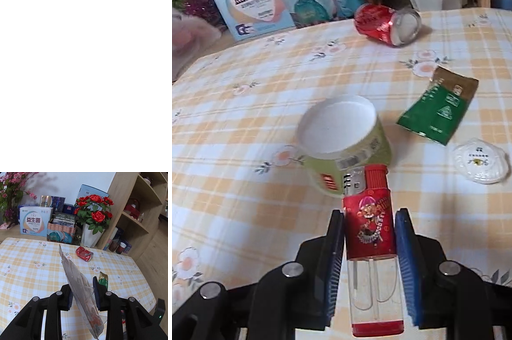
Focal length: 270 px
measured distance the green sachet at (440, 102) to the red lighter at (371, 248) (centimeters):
19.4
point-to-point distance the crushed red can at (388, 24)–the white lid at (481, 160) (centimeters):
24.7
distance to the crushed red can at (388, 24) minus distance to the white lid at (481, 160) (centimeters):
13.5
